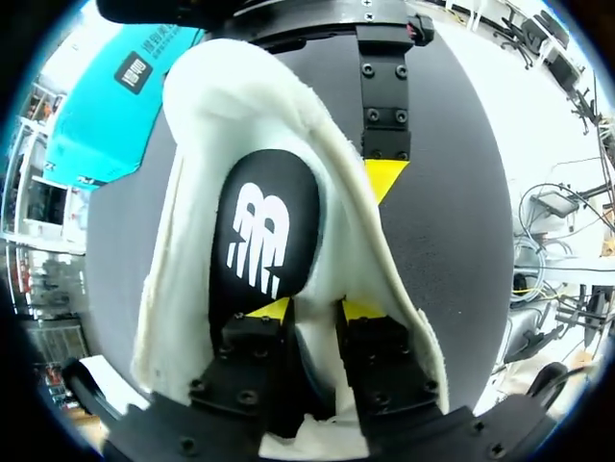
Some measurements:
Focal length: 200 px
Say the depth of point (323, 89). Answer in a sentence.
Point (323, 89) appears at a camera distance of 15.2 cm.
Say the depth of point (474, 125). Answer in a sentence.
Point (474, 125) appears at a camera distance of 12.5 cm.
Say the depth of point (479, 166). Answer in a sentence.
Point (479, 166) appears at a camera distance of 12.1 cm.
Say the depth of point (412, 282). Answer in a sentence.
Point (412, 282) appears at a camera distance of 12.2 cm.
Say the depth of point (438, 190). Answer in a sentence.
Point (438, 190) appears at a camera distance of 12.6 cm.
